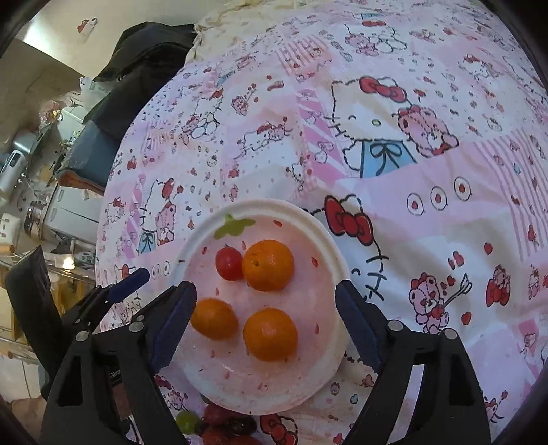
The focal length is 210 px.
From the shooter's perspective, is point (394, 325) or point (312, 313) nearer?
point (394, 325)

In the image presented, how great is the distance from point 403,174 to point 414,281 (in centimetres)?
8.1

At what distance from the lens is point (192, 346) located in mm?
193

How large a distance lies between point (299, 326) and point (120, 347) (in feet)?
0.444

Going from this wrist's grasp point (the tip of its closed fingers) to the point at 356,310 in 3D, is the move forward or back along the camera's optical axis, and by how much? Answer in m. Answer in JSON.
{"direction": "back", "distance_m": 0.046}

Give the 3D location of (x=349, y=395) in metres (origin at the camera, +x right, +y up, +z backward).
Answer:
(0.062, -0.125, -0.110)

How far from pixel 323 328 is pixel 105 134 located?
648mm

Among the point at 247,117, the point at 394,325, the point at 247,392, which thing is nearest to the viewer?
the point at 394,325

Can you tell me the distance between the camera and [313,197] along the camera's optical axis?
17.0 cm

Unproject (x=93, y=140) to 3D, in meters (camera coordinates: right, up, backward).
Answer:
(-0.455, 0.229, -0.383)

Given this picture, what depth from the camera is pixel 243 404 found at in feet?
0.431

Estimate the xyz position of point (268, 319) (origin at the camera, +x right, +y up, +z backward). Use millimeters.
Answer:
(2, -67, -142)

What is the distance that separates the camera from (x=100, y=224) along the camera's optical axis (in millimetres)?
353

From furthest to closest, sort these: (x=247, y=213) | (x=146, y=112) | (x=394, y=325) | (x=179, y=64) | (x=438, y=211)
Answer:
(x=179, y=64)
(x=146, y=112)
(x=247, y=213)
(x=438, y=211)
(x=394, y=325)

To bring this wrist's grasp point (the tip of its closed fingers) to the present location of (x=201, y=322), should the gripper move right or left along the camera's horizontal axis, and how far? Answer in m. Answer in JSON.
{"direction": "left", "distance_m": 0.056}

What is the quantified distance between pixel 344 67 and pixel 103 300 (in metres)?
0.386

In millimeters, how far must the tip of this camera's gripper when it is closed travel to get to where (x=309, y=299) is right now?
51

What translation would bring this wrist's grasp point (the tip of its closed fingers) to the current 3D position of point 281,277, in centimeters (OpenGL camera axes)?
(1.1, -0.2, -2.9)

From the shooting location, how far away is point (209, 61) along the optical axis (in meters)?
0.509

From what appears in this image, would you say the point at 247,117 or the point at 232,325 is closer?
the point at 232,325

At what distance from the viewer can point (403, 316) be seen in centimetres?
11.7

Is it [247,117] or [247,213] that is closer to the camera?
[247,213]

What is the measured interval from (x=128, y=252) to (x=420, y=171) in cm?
39.6

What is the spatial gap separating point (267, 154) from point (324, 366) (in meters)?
0.205

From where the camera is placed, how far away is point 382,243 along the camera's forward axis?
0.440ft

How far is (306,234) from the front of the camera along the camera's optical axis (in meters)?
0.166

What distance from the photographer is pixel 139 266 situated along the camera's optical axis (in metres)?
0.283
